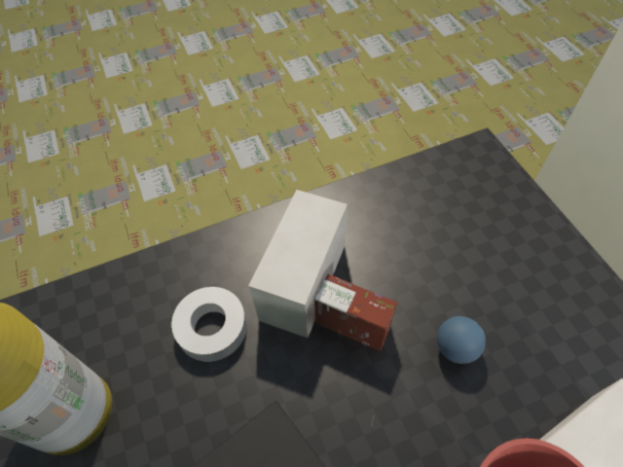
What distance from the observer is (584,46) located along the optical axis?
65.73 inches

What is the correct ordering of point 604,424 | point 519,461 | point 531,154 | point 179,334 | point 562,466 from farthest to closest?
point 531,154 → point 179,334 → point 604,424 → point 519,461 → point 562,466

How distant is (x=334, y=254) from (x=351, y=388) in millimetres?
119

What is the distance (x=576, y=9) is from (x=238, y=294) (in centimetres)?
186.7

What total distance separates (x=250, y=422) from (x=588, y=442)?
0.795 ft

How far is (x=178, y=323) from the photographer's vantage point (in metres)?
0.442

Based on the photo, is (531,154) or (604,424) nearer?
(604,424)

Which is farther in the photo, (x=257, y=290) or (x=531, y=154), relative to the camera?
(x=531, y=154)

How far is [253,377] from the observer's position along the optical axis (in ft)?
1.421

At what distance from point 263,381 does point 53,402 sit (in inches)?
6.45

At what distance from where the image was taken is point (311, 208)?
1.457 feet

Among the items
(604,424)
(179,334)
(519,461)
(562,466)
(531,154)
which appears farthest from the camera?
(531,154)

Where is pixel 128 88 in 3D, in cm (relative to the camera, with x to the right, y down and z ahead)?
(-59.3, -47.0, 160.9)

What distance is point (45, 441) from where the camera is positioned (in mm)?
362

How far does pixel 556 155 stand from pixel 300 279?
50.7 cm

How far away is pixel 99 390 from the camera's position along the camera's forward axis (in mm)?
402

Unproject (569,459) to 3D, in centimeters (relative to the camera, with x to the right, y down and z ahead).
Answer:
(15.3, 13.4, 29.5)

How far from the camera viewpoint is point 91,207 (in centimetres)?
134.7

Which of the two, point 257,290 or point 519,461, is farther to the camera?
point 257,290

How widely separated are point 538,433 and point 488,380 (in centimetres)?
5.4

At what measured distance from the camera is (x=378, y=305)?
41.2cm

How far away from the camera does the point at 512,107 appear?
59.78 inches

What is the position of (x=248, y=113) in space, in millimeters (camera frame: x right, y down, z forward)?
(-193, -370, 1532)
